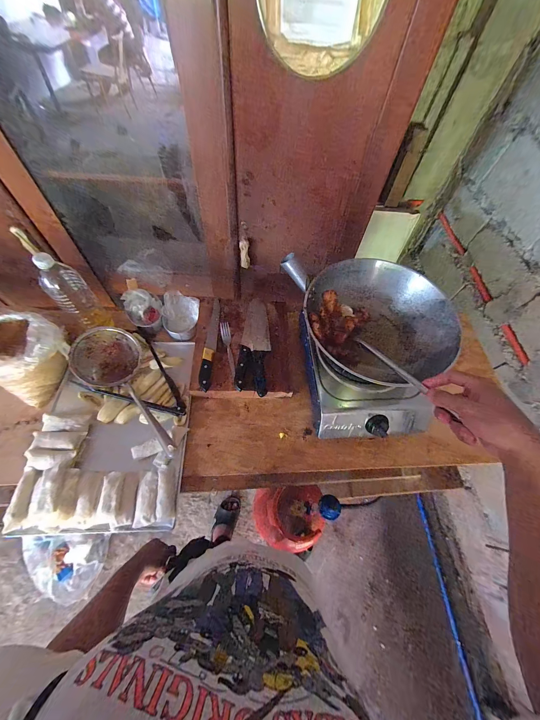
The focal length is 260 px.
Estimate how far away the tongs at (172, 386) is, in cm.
69.0
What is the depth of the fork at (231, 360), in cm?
69.7
